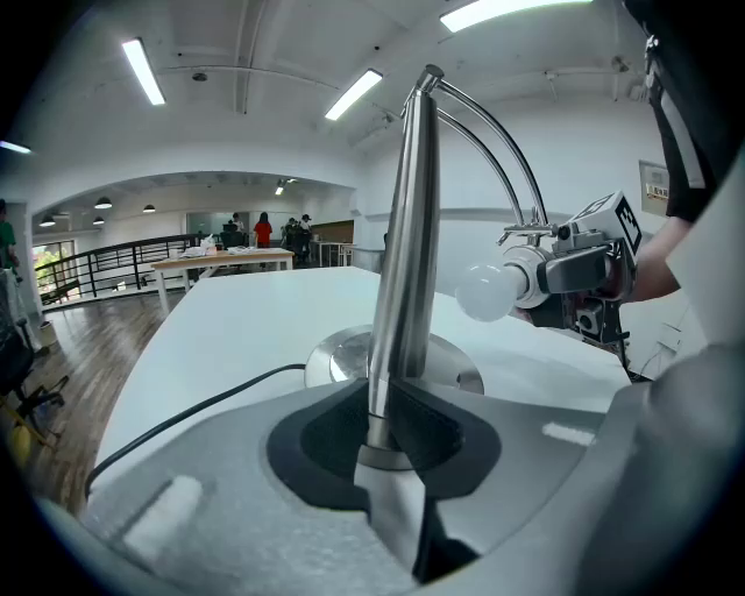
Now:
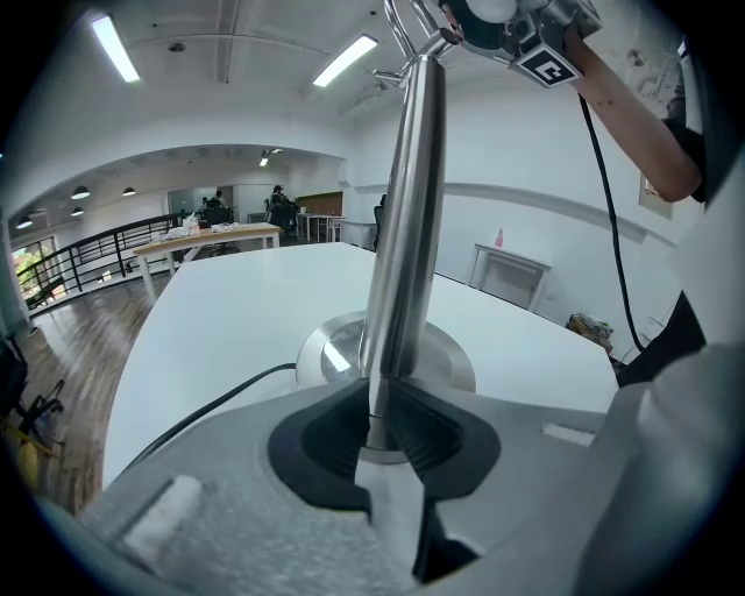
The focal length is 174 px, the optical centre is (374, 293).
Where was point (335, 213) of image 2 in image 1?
[347, 240]
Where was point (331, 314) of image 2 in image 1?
[341, 327]
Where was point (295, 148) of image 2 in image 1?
[308, 178]
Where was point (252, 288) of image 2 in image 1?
[265, 302]
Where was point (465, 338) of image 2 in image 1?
[469, 350]
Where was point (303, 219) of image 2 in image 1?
[315, 246]
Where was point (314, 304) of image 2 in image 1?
[323, 318]
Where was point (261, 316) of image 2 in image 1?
[272, 326]
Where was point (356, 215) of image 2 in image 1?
[367, 243]
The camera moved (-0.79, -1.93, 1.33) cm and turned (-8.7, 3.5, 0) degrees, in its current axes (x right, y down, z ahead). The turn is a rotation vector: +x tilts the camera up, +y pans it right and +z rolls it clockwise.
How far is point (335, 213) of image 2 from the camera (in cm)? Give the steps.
Same point in image 1: (347, 240)
Lens distortion: small
Without the rotation = (347, 240) rotated by (8.7, -3.5, 0) degrees = (334, 209)
Disparity in y = 209 - 213 = -4 px, too small to triangulate
Estimated depth ≈ 444.7 cm
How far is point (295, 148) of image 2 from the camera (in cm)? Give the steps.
Same point in image 1: (308, 178)
Lens distortion: too large to triangulate
Estimated depth ≈ 265.8 cm
